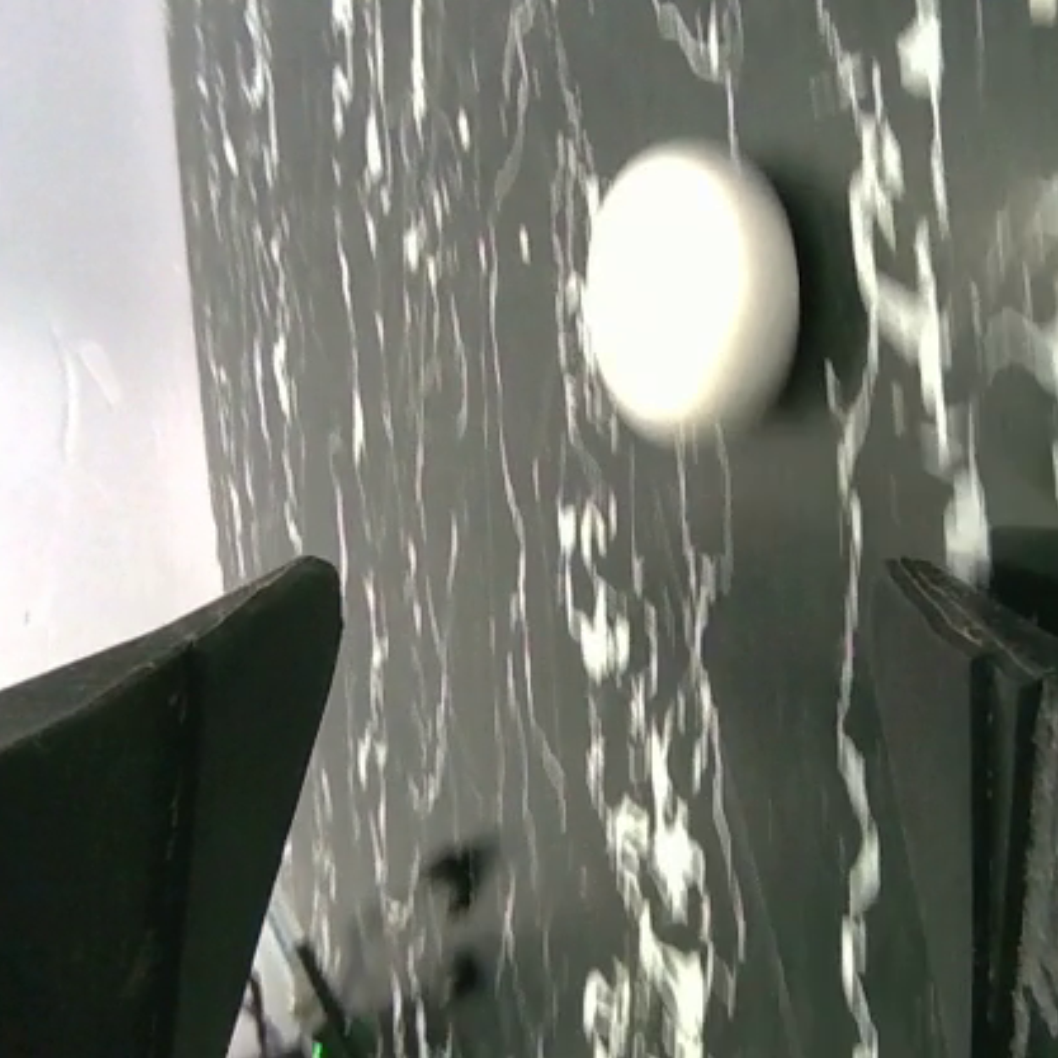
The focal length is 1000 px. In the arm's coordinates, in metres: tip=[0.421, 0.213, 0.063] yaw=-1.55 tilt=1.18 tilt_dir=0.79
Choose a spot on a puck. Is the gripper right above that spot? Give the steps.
Puck: pixel (696, 318)
Going straight down, the gripper lands at: (827, 541)
Gap right in the picture ~ -0.014 m
Gap up in the picture ~ 0.038 m
Picture right, in the arm's axes = (cos(yaw), sin(yaw)) = (cos(-1.55), sin(-1.55)) = (0.021, -1.000)
Picture up, in the arm's axes = (-sin(yaw), cos(yaw)) = (1.000, 0.021)
Move = gap right * picture right + gap up * picture up = -0.014 * (0.021, -1.000) + 0.038 * (1.000, 0.021) = (0.038, 0.015) m
Goal = tip + move = (0.421, 0.213) + (0.038, 0.015) = (0.459, 0.228) m
Length of the move = sqrt(0.038**2 + 0.015**2) = 0.041 m
Lined up (within 0.02 m)? 0.041 >= 0.02, so no
